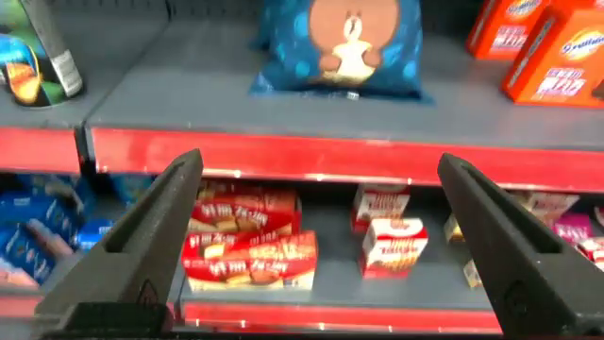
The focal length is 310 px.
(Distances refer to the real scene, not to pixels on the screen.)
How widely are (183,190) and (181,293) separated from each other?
0.556m

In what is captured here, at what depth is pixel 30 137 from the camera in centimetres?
29.2

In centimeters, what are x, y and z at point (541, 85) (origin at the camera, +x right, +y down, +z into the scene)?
(28.2, -10.0, 36.3)

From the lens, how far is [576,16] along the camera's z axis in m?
0.312

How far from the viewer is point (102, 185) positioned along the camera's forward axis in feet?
2.490

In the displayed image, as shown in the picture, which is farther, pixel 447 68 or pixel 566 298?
pixel 447 68

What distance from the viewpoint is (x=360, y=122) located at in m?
0.331

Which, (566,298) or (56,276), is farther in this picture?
(56,276)

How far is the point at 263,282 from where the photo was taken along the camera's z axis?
600mm

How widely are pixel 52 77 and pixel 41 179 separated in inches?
17.06

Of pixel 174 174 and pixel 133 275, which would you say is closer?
pixel 133 275

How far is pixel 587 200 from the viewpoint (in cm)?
82.1

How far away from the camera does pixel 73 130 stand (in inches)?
11.55

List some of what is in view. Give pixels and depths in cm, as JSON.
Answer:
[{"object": "shrimp chips bag", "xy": [344, 42], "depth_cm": 31.5}]

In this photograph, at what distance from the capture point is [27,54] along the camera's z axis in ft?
0.906

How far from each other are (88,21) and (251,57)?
0.266m

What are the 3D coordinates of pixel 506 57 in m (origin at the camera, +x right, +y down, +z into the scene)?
(0.325, -0.180, 0.489)

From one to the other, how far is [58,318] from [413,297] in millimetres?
686
